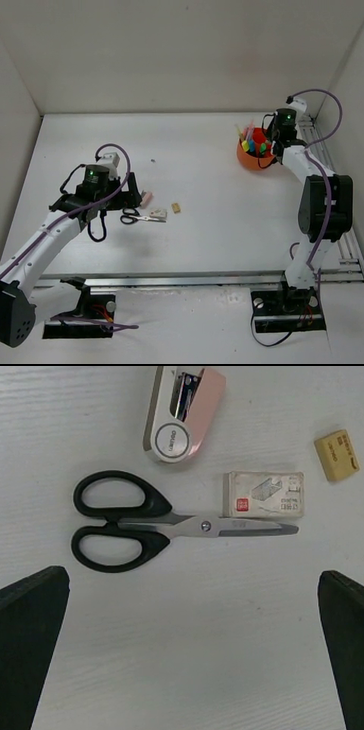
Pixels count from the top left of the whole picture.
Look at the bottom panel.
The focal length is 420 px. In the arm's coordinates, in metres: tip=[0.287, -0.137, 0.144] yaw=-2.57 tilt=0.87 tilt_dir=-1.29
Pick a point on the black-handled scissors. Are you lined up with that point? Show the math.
Black-handled scissors: at (148, 523)
Where the gripper would land if lowered straight down: (135, 544)
Error right in the image ≈ 0.008 m
Error up in the image ≈ 0.013 m
Image right, in the arm's axes = (cos(yaw), sin(yaw)) = (cos(-2.57), sin(-2.57)) = (-0.841, -0.541)
Image up, in the arm's axes = (-sin(yaw), cos(yaw)) = (0.541, -0.841)
Move = error right × image right + error up × image up = 0.008 × (-0.841, -0.541) + 0.013 × (0.541, -0.841) = (0.000, -0.015) m
New position = tip + move = (0.287, -0.137) + (0.000, -0.015) = (0.287, -0.152) m
Length of the move = √(0.000² + (-0.015)²) = 0.015 m
Lined up (within 0.02 m)? 0.015 < 0.02, so yes
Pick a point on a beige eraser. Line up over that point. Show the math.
Beige eraser: at (337, 455)
Where the gripper would land if lowered straight down: (135, 544)
Error right in the image ≈ 0.141 m
Error up in the image ≈ 0.060 m
Image right, in the arm's axes = (cos(yaw), sin(yaw)) = (cos(-2.57), sin(-2.57)) = (-0.841, -0.541)
Image up, in the arm's axes = (-sin(yaw), cos(yaw)) = (0.541, -0.841)
Move = error right × image right + error up × image up = 0.141 × (-0.841, -0.541) + 0.060 × (0.541, -0.841) = (-0.086, -0.127) m
New position = tip + move = (0.287, -0.137) + (-0.086, -0.127) = (0.201, -0.264) m
Length of the move = √((-0.086)² + (-0.127)²) = 0.153 m
Lined up before the move (within 0.02 m)? 0.153 ≥ 0.02, so no
